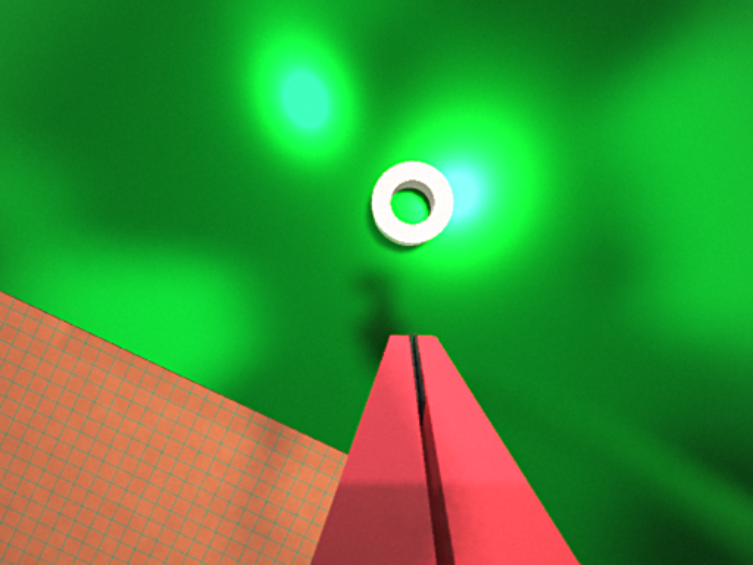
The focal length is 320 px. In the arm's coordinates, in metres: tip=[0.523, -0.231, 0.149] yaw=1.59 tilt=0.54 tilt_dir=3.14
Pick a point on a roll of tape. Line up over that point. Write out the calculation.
Roll of tape: at (418, 181)
Going straight down, the gripper lands at: (390, 309)
Offset right in the picture ≈ 0.018 m
Offset up in the picture ≈ 0.093 m
Picture right, in the arm's axes = (cos(yaw), sin(yaw)) = (cos(1.59), sin(1.59)) = (-0.019, 1.000)
Picture up, in the arm's axes = (-sin(yaw), cos(yaw)) = (-1.000, -0.019)
Move = offset right · picture right + offset up · picture up = 0.018 · (-0.019, 1.000) + 0.093 · (-1.000, -0.019) = (-0.093, 0.016) m
Target = tip + move = (0.523, -0.231) + (-0.093, 0.016) = (0.430, -0.215) m
Distance to move = √((-0.093)² + 0.016²) = 0.094 m
Lined up before moving (within 0.02 m)? 0.094 ≥ 0.02, so no
